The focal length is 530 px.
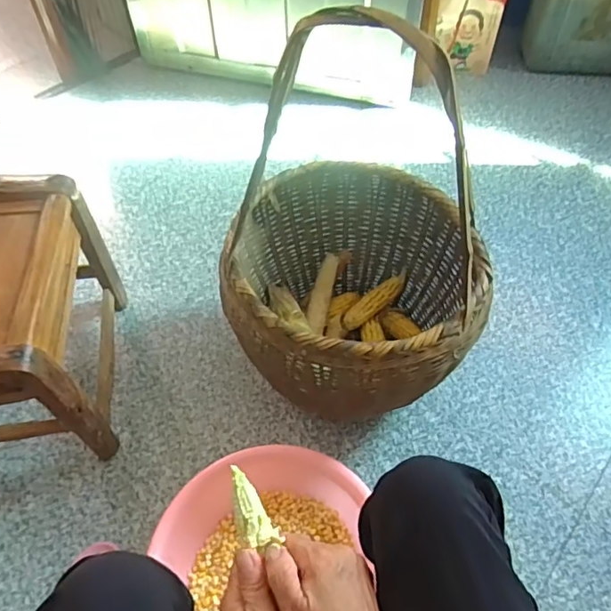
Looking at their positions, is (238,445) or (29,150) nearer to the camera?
(238,445)

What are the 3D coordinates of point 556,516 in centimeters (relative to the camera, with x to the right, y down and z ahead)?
(40.9, 34.4, 83.7)

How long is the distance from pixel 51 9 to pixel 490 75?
1245 mm

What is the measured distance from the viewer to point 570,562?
796 mm

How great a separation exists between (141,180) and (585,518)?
3.910 ft

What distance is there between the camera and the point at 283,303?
36.79 inches

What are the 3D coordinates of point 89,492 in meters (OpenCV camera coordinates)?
(-0.343, 0.300, 0.873)

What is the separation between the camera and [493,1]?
57.97 inches

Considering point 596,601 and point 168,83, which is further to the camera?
point 168,83

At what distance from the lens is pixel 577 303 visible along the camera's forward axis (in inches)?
43.42

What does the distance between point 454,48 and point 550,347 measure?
3.274 feet

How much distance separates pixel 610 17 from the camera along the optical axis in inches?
57.29

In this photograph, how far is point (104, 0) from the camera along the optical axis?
5.592ft

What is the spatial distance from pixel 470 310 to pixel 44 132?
1.31 meters

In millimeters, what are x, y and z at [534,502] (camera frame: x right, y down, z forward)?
(377, 325, 848)

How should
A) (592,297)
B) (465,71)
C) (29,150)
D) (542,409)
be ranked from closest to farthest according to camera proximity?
(542,409)
(592,297)
(29,150)
(465,71)

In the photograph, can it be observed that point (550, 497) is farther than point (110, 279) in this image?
No

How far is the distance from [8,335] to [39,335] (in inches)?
1.34

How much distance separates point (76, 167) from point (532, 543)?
4.444 ft

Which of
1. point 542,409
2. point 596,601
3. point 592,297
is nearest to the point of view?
point 596,601

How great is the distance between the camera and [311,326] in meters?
0.94

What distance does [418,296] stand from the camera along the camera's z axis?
1.01m

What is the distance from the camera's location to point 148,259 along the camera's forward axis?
46.49 inches
